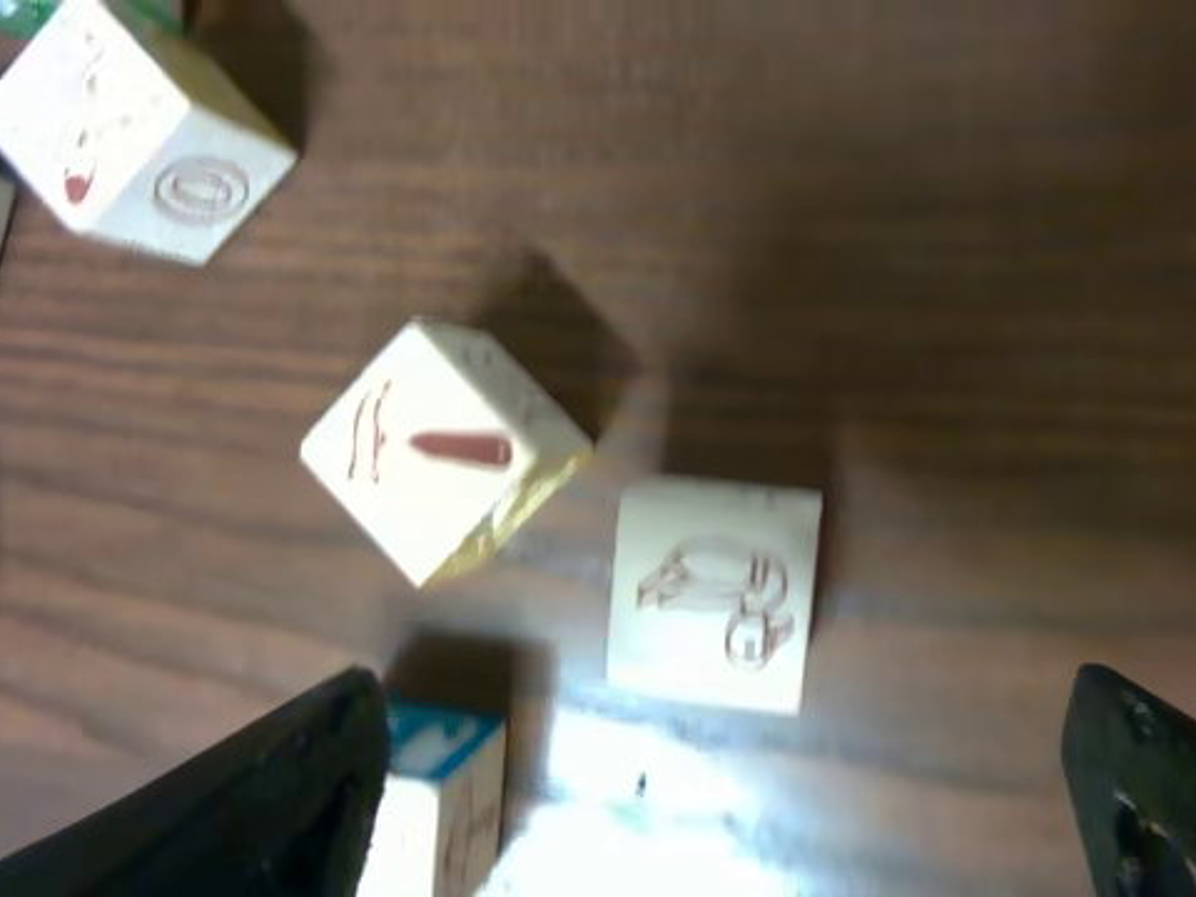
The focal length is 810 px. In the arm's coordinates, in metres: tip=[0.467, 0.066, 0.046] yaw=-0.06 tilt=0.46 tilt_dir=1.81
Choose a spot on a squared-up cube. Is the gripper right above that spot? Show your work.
Squared-up cube: pixel (716, 599)
Spot straight below the gripper: (737, 678)
Error right in the image ≈ -0.003 m
Error up in the image ≈ 0.012 m
Image right, in the arm's axes = (cos(yaw), sin(yaw)) = (cos(-0.06), sin(-0.06)) = (0.998, -0.060)
Image up, in the arm's axes = (-sin(yaw), cos(yaw)) = (0.060, 0.998)
Move = error right × image right + error up × image up = -0.003 × (0.998, -0.060) + 0.012 × (0.060, 0.998) = (-0.002, 0.012) m
New position = tip + move = (0.467, 0.066) + (-0.002, 0.012) = (0.465, 0.078) m
Distance to move = √((-0.002)² + 0.012²) = 0.012 m
Lined up (within 0.02 m)? 0.012 < 0.02, so yes
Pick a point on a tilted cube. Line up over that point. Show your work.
Tilted cube: pixel (447, 449)
Spot straight below the gripper: (737, 678)
Error right in the image ≈ -0.045 m
Error up in the image ≈ 0.034 m
Image right, in the arm's axes = (cos(yaw), sin(yaw)) = (cos(-0.06), sin(-0.06)) = (0.998, -0.060)
Image up, in the arm's axes = (-sin(yaw), cos(yaw)) = (0.060, 0.998)
Move = error right × image right + error up × image up = -0.045 × (0.998, -0.060) + 0.034 × (0.060, 0.998) = (-0.043, 0.037) m
New position = tip + move = (0.467, 0.066) + (-0.043, 0.037) = (0.424, 0.103) m
Distance to move = √((-0.043)² + 0.037²) = 0.057 m
Lined up to begin with (within 0.02 m)? 0.057 ≥ 0.02, so no
